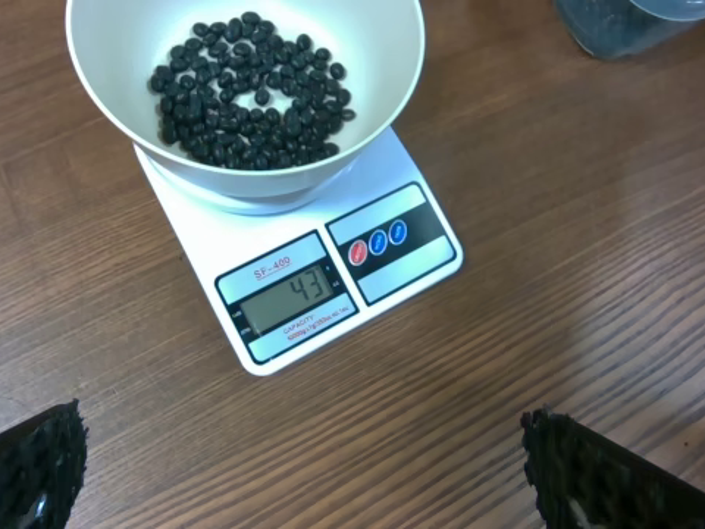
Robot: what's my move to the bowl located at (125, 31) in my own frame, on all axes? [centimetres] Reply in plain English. The fingertips will meet the bowl after a gripper-frame move of 10.1 centimeters left, 7.3 centimeters up and 20.7 centimeters forward.
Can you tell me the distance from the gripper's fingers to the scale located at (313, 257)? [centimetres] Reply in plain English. From the fingertips, the distance to the scale comes to 18.8 centimeters.
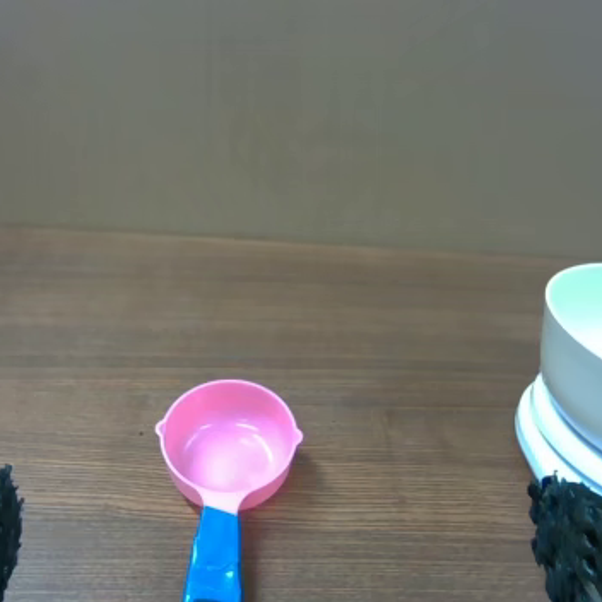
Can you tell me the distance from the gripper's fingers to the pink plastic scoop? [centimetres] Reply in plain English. From the fingertips, the distance to the pink plastic scoop comes to 24.4 centimeters.
